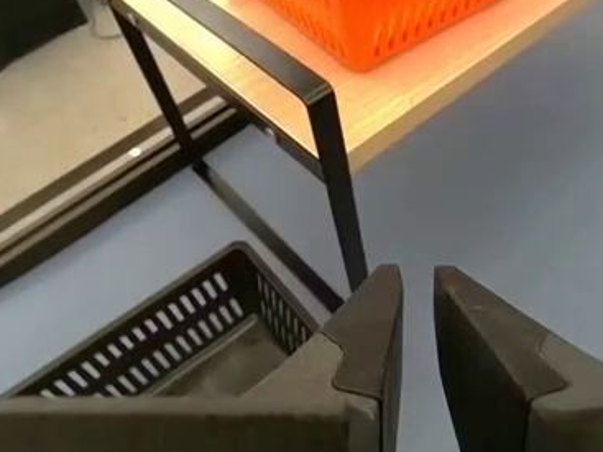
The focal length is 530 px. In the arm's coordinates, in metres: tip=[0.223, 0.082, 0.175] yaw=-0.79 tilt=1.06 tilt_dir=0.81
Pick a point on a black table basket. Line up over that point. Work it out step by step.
Black table basket: pixel (150, 342)
Where the gripper would land: below the picture
Gap right in the picture: about -0.134 m
Gap up in the picture: about 0.068 m
Picture right, in the arm's axes = (cos(yaw), sin(yaw)) = (cos(-0.79), sin(-0.79)) = (0.704, -0.710)
Picture up, in the arm's axes = (-sin(yaw), cos(yaw)) = (0.710, 0.704)
Move = gap right * picture right + gap up * picture up = -0.134 * (0.704, -0.710) + 0.068 * (0.710, 0.704) = (-0.046, 0.143) m
Target = tip + move = (0.223, 0.082) + (-0.046, 0.143) = (0.177, 0.225) m
Length of the move = sqrt((-0.046)^2 + 0.143^2) = 0.150 m
Lined up before the move (within 0.02 m)? 0.150 >= 0.02, so no
